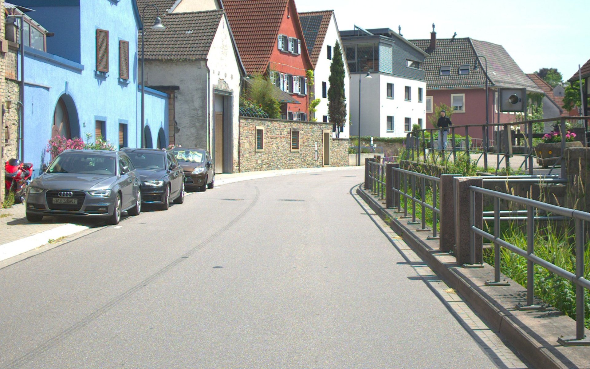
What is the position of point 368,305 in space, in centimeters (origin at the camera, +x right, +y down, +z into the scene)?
(79, 129, 1104)

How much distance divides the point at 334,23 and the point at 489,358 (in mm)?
69706

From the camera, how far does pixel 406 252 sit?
54.9ft

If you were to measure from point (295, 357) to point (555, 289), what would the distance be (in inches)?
123

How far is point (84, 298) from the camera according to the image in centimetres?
1121

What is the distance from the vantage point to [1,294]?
11425mm

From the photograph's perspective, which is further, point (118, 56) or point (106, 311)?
point (118, 56)

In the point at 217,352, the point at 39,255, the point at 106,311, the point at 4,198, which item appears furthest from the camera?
the point at 4,198

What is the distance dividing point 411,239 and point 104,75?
63.1ft

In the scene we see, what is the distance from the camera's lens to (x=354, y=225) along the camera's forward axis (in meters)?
21.8

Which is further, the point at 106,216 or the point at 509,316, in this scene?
the point at 106,216

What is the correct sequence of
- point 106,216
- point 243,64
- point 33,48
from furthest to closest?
point 243,64, point 33,48, point 106,216

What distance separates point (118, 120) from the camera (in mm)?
37686

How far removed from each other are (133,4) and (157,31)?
11958 millimetres

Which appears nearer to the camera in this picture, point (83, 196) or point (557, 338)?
point (557, 338)

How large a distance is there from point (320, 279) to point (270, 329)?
150 inches

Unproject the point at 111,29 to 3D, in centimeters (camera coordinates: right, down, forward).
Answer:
(-634, -523, 3669)

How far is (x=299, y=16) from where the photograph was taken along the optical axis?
70.1 m

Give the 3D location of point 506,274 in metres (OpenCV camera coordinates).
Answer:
(2.70, 1.17, 13.28)

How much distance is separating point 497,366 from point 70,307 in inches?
178

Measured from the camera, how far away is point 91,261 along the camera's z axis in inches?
580

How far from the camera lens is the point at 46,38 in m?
29.8

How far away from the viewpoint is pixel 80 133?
111ft
